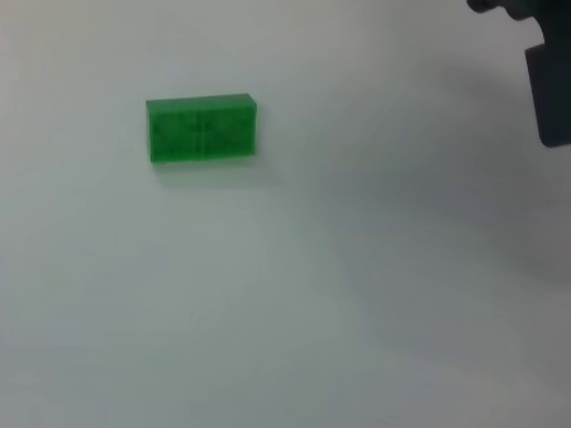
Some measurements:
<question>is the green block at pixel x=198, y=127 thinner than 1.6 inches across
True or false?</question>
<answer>True</answer>
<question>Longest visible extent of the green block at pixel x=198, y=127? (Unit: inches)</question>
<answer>Probably 1.2 inches.</answer>
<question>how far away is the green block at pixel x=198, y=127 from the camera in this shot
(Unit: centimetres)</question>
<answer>Its depth is about 22.2 centimetres.</answer>
